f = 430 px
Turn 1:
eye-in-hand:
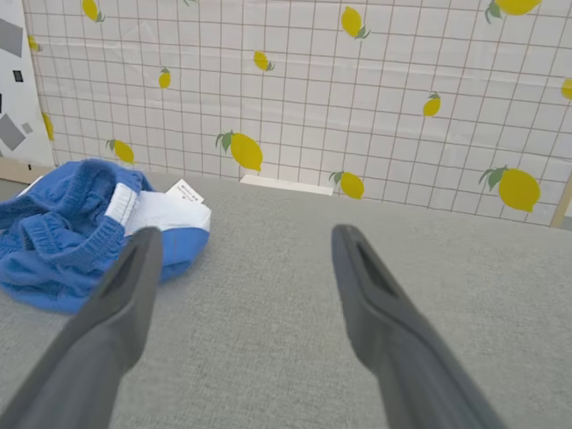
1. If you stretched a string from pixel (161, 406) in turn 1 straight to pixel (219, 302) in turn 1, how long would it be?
9.2 cm
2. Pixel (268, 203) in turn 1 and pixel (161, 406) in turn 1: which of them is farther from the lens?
Pixel (268, 203) in turn 1
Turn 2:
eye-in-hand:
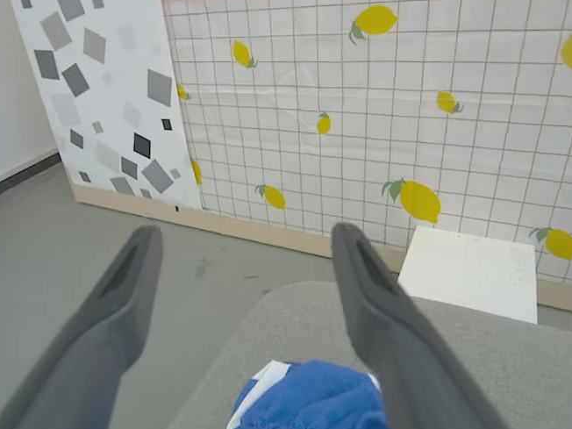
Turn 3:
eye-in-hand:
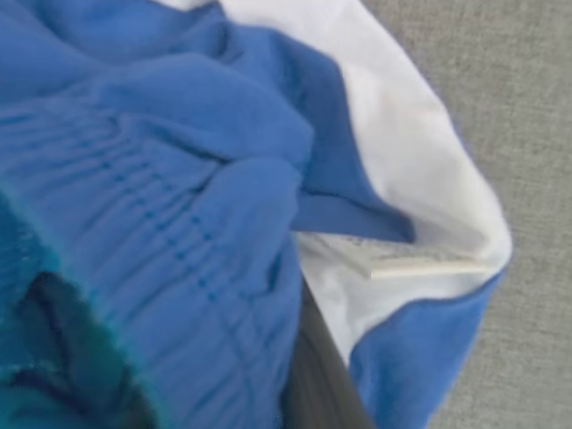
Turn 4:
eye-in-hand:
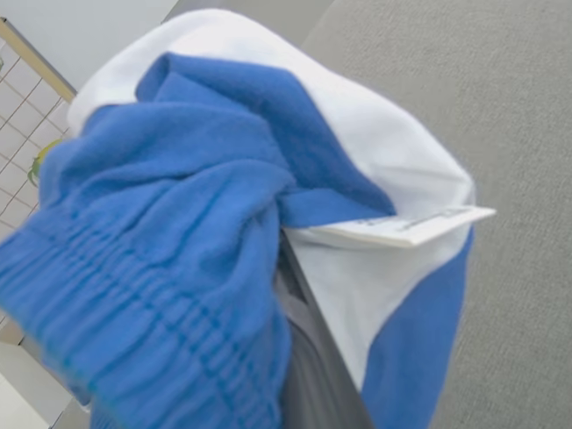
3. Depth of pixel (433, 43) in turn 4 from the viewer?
49.0 cm
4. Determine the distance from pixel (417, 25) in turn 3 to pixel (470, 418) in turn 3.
10.7 cm
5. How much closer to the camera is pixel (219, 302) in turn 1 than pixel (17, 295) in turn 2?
74.6 cm
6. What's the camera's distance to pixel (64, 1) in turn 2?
102.6 cm
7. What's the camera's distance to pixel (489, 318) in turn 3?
12.3 cm
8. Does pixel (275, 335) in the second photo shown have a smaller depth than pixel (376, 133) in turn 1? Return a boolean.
True
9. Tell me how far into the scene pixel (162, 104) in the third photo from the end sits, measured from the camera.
107.5 cm
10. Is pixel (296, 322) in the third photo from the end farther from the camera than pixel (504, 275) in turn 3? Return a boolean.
True
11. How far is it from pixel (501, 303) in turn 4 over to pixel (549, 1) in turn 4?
34.1 cm
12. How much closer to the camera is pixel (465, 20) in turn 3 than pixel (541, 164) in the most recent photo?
29.0 cm
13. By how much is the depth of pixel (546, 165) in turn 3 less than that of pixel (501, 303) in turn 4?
24.1 cm
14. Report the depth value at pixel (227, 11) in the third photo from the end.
88.5 cm
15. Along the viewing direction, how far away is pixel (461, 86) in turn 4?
45.4 cm
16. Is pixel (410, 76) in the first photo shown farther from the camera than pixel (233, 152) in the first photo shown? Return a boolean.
False
